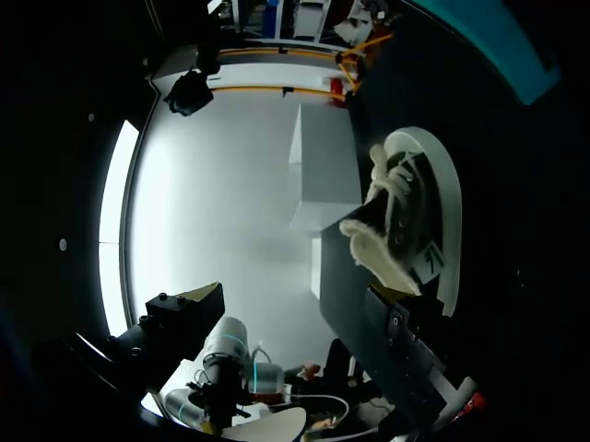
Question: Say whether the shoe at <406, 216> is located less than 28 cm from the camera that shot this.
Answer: Yes.

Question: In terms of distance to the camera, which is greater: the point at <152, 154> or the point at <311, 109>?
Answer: point at <152, 154>

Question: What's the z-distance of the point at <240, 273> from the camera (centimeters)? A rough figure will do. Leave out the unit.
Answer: 154

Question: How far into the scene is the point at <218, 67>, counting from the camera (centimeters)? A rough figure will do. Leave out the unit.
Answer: 139

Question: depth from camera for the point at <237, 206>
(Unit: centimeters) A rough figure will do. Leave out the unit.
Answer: 161

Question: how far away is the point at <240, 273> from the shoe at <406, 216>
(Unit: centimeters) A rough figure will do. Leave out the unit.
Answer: 156

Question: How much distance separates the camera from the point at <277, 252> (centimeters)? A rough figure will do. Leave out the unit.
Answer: 160

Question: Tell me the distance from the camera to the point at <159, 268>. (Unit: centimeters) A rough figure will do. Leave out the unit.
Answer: 145

